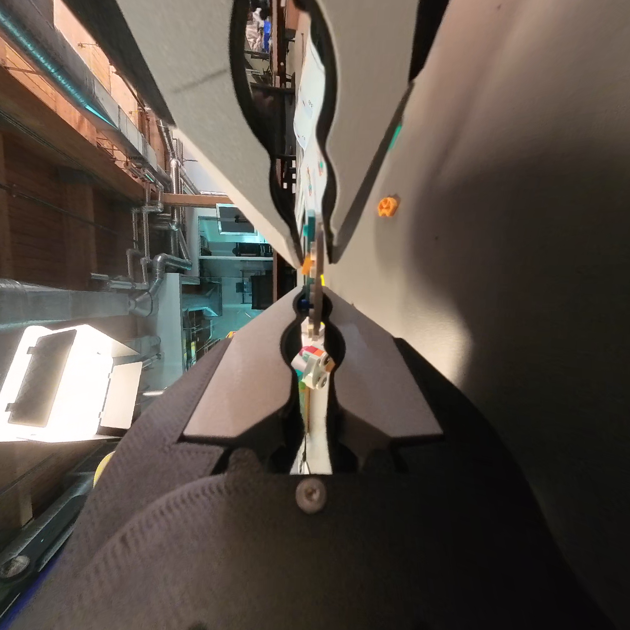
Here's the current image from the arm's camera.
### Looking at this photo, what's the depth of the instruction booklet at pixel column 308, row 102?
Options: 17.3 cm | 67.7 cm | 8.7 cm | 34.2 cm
34.2 cm

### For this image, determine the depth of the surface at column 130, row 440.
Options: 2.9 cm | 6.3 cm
6.3 cm

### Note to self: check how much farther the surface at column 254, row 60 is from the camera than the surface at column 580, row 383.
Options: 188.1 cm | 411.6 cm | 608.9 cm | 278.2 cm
411.6 cm

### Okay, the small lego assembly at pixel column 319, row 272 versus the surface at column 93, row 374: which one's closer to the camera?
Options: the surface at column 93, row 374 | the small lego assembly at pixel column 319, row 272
the small lego assembly at pixel column 319, row 272

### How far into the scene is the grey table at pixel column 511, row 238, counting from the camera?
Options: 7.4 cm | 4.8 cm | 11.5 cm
7.4 cm

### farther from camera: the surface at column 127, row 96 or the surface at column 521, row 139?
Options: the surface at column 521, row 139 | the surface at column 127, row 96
the surface at column 127, row 96

